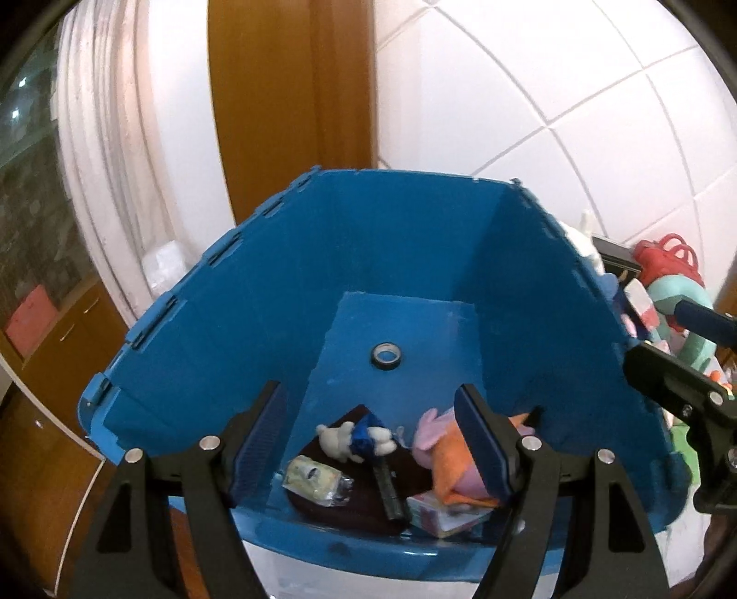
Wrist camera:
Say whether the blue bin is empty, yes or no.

No, it holds several items.

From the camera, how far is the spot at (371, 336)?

56.7 cm

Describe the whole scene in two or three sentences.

A large open blue bin holds a few items, including a ring-shaped roll, a white-and-blue plush, a pink-and-orange soft toy and a dark cloth-like item. Black gripper fingers reach in from the bottom edge and the right side. Behind the bin are a curtain, a brown wooden panel and a white wall with diagonal lines, with more colorful items piled on the right.

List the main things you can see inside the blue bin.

Ring-shaped roll, white-and-blue plush, pink-and-orange soft toy, dark cloth-like item, clear plastic packet, black stick-like object, small box

